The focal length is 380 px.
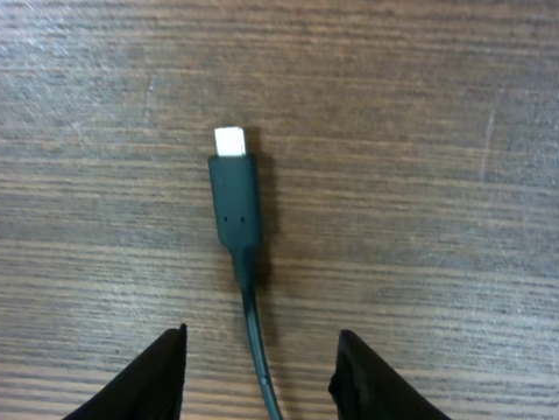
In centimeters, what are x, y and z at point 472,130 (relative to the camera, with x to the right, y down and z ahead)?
(4.6, -1.9, 9.3)

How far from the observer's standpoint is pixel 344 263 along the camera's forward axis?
4.16 inches

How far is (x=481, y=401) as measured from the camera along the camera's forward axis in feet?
0.39

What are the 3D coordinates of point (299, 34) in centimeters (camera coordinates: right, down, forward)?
(0.5, -4.0, 8.7)

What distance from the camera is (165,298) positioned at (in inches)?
4.41

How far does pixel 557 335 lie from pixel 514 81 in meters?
0.07

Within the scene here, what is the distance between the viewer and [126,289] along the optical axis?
0.367ft

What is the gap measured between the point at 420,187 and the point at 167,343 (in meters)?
0.07

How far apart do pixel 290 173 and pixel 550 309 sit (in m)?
0.08

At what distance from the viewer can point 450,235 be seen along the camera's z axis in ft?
0.33

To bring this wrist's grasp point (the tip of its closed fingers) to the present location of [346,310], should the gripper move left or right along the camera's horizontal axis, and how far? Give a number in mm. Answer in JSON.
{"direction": "right", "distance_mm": 24}

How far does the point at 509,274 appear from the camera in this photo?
10.5 centimetres

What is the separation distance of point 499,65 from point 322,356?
0.09m

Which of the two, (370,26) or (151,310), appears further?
(151,310)

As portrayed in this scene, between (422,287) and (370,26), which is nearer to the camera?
(370,26)

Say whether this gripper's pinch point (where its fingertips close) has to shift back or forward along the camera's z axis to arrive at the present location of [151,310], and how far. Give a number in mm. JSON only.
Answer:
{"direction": "forward", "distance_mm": 19}

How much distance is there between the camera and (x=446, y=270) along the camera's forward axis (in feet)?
0.34

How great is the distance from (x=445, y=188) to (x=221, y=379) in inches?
3.50

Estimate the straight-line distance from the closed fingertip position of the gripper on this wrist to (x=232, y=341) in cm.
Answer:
2.4

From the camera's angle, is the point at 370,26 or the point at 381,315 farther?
the point at 381,315

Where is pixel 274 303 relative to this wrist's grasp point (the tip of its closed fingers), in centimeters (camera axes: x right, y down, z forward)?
(0.3, -0.7, 1.6)

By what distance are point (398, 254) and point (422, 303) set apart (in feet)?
0.06

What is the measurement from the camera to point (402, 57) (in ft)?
0.29

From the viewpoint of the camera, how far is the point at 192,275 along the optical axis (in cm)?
10.9

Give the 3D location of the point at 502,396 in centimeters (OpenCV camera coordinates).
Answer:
(6.8, 5.7, 11.8)
